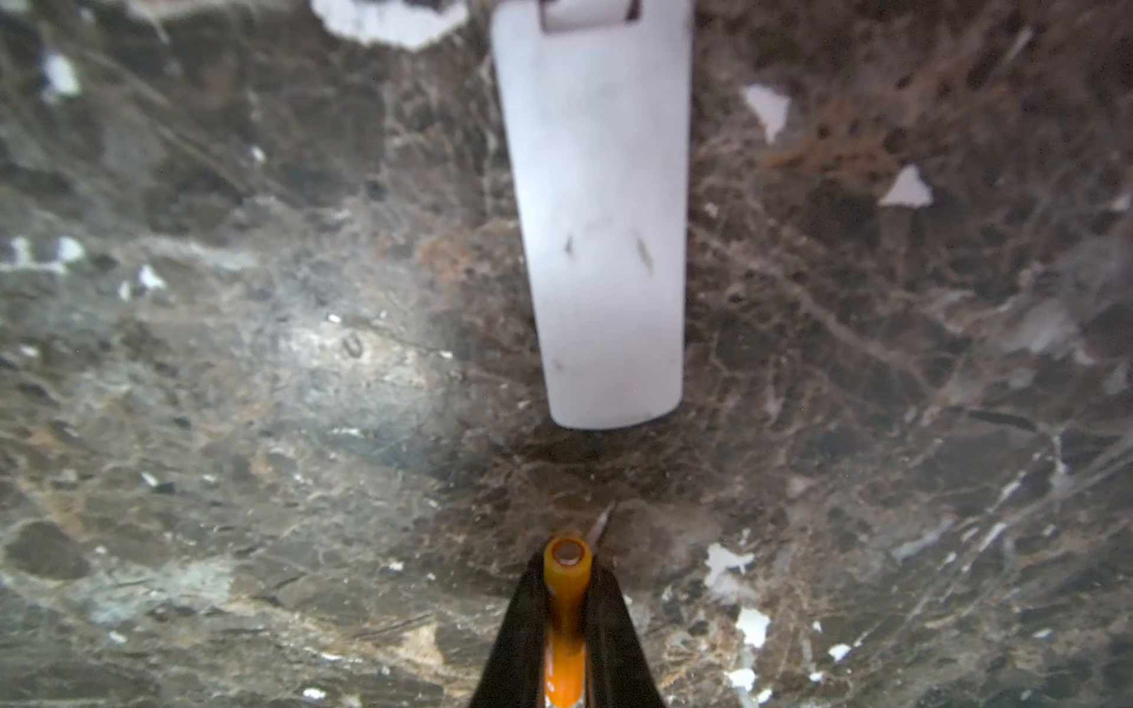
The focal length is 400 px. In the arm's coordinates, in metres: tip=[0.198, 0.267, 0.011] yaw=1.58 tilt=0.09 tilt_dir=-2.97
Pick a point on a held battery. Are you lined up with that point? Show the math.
Held battery: at (567, 555)
Spot straight below the gripper: (557, 593)
Gap right in the image ≈ 0.003 m
Gap up in the image ≈ 0.013 m
Image right, in the arm's axes = (cos(yaw), sin(yaw)) = (cos(1.58), sin(1.58)) = (-0.009, 1.000)
Image up, in the arm's axes = (-sin(yaw), cos(yaw)) = (-1.000, -0.009)
Move = gap right × image right + gap up × image up = 0.003 × (-0.009, 1.000) + 0.013 × (-1.000, -0.009) = (-0.013, 0.003) m
Target = tip + move = (0.198, 0.267) + (-0.013, 0.003) = (0.185, 0.270) m
Distance to move = √((-0.013)² + 0.003²) = 0.013 m
Lined up (within 0.02 m)? 0.013 < 0.02, so yes
